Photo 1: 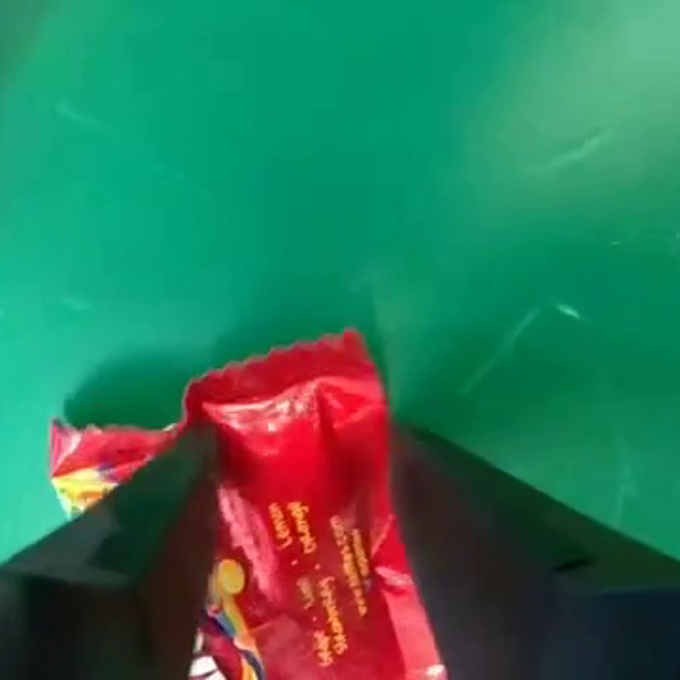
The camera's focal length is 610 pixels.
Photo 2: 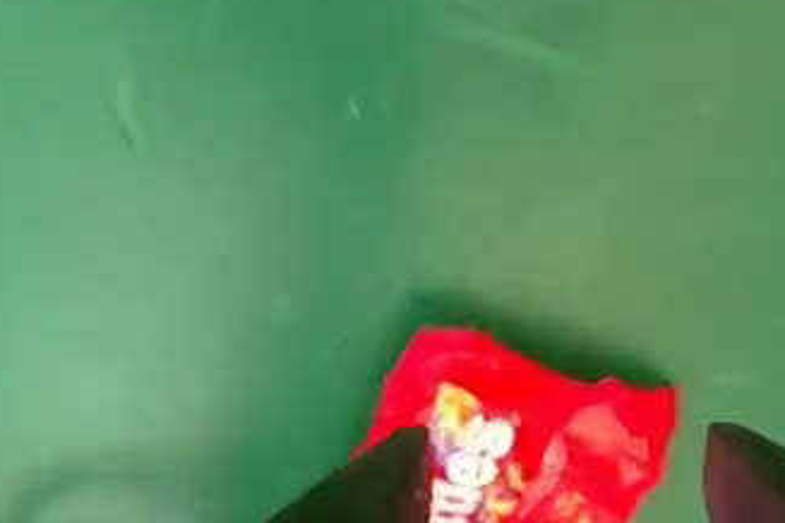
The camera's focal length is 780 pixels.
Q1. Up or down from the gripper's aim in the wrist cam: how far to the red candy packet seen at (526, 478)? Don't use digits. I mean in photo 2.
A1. down: four centimetres

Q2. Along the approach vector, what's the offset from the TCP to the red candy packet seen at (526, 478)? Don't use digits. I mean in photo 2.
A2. six centimetres

